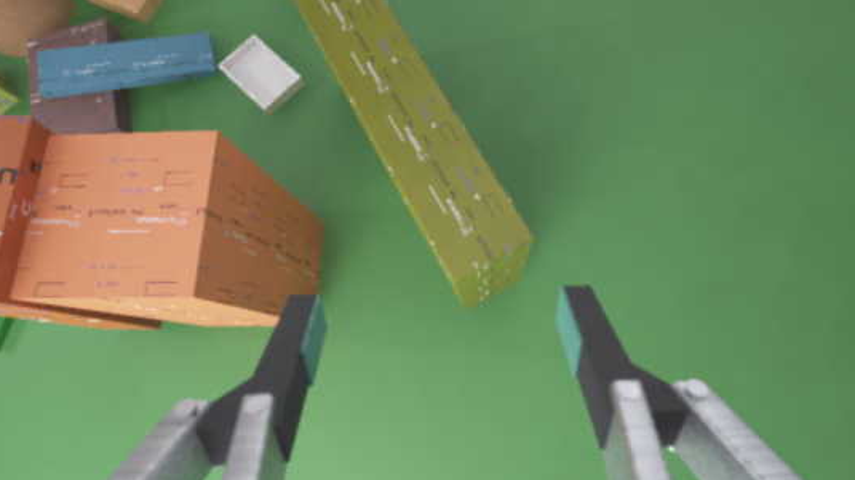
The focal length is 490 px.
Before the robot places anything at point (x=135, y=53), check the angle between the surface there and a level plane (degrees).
14

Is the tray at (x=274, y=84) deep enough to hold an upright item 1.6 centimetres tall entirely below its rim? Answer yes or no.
No

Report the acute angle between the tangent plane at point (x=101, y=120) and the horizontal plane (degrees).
0

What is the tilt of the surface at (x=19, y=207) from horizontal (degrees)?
78

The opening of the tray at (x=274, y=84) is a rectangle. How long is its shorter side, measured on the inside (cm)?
4.4

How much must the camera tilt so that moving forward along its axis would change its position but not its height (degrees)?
74

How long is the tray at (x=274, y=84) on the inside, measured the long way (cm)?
7.0

